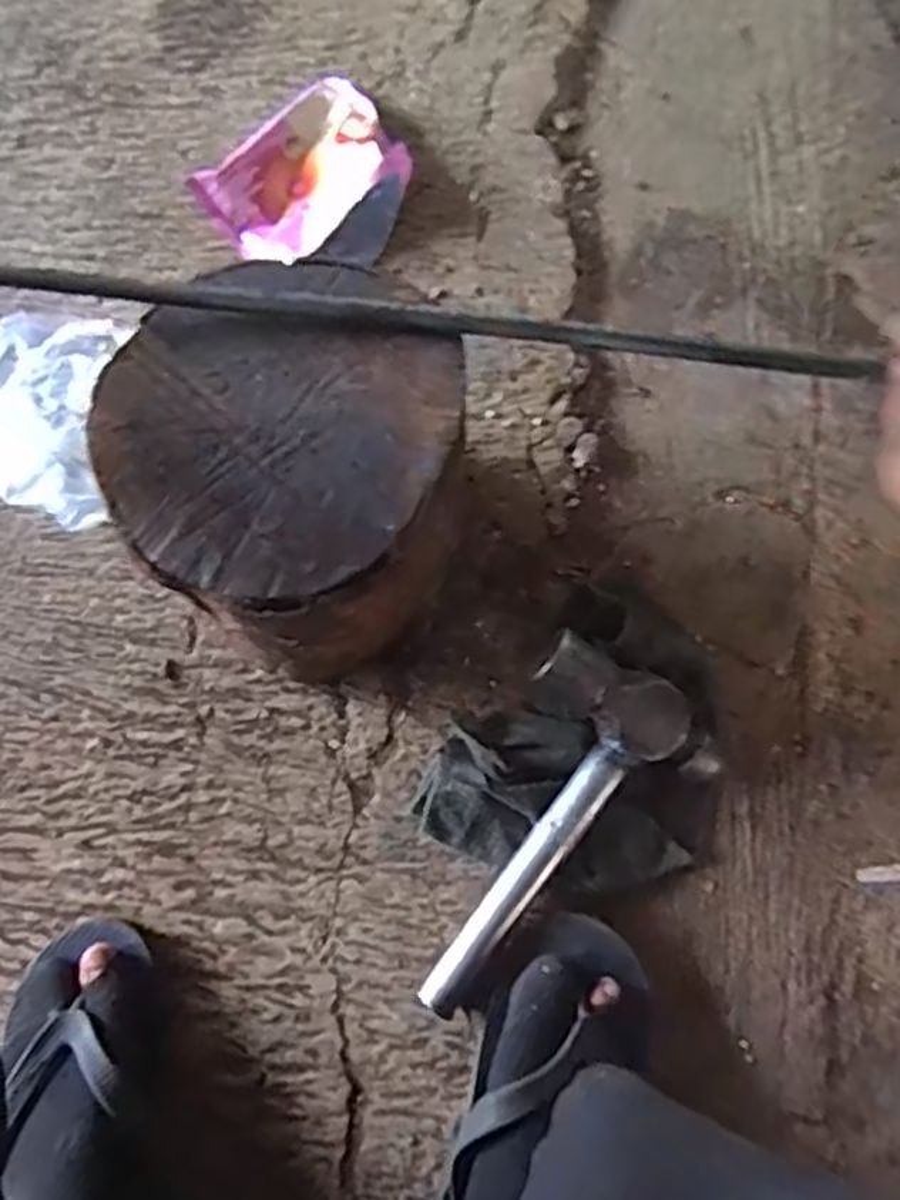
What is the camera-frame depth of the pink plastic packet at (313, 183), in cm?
67.4
